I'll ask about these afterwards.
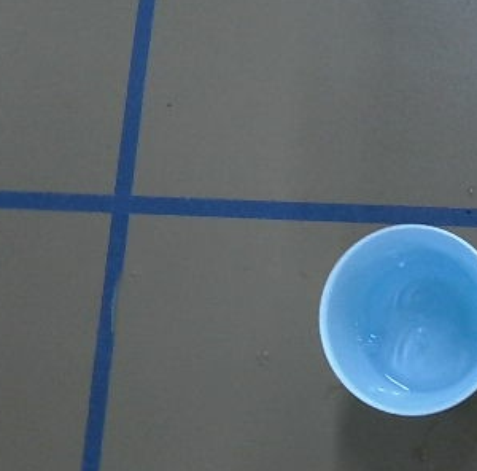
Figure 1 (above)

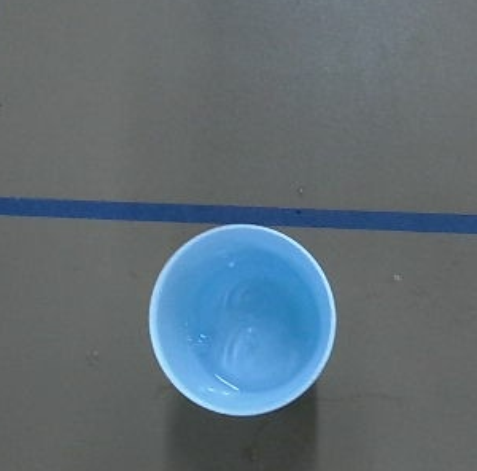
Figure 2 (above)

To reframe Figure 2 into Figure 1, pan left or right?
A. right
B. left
B
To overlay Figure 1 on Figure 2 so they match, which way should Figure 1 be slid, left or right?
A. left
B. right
A
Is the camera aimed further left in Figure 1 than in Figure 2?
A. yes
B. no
A
